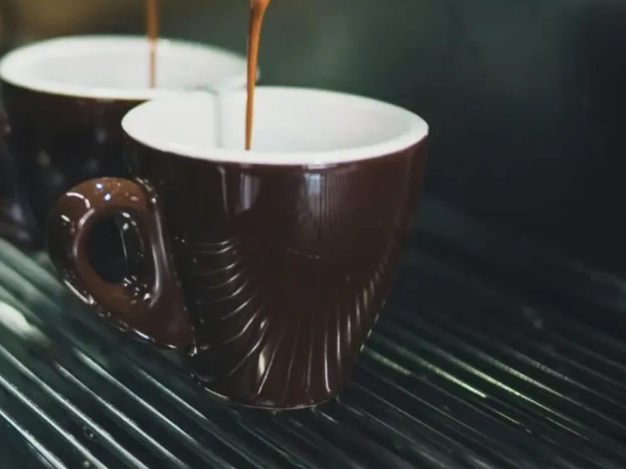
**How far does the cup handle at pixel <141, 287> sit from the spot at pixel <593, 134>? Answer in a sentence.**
In the real scene, the spot at pixel <593, 134> and the cup handle at pixel <141, 287> are separated by 119 mm, point to point.

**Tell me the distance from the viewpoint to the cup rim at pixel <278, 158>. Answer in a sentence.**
From the viewpoint of this photo, the cup rim at pixel <278, 158> is 353 mm away.

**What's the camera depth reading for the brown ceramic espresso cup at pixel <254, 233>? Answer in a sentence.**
Seen from the camera, the brown ceramic espresso cup at pixel <254, 233> lies at a depth of 356 mm.

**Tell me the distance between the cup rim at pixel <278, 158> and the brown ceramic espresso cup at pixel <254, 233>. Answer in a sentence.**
Measured point to point, the cup rim at pixel <278, 158> and the brown ceramic espresso cup at pixel <254, 233> are 17 mm apart.

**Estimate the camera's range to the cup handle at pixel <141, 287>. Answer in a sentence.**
The cup handle at pixel <141, 287> appears at a camera distance of 373 mm.

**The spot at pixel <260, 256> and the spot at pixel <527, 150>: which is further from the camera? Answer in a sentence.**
Of the spot at pixel <260, 256> and the spot at pixel <527, 150>, the camera is farther from the spot at pixel <527, 150>.

